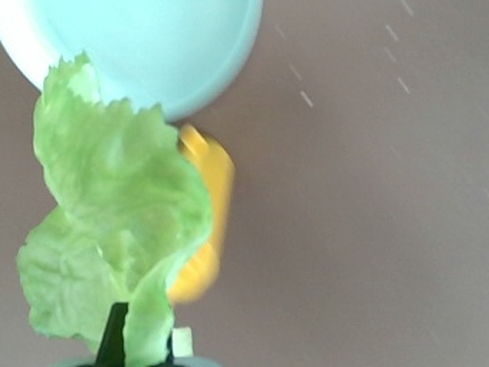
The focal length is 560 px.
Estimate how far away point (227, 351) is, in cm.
52.8
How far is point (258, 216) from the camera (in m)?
0.470
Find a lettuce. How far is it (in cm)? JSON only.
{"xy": [131, 218], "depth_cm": 14.6}
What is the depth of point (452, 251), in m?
0.456
